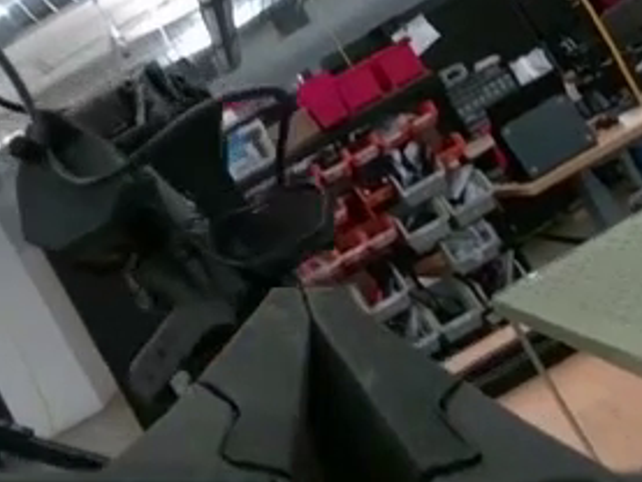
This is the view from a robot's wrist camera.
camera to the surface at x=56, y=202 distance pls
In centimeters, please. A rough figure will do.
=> It's about 38cm away.
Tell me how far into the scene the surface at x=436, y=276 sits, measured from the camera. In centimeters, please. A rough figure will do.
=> I'd estimate 246cm.
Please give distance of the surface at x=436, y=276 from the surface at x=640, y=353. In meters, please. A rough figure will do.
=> About 2.14m, straight-line.
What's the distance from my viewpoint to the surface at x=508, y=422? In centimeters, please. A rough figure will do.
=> It's roughly 7cm from the lens.
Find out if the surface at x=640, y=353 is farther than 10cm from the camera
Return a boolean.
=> True
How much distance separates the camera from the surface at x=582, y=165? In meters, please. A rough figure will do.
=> Roughly 2.29m from the viewpoint.
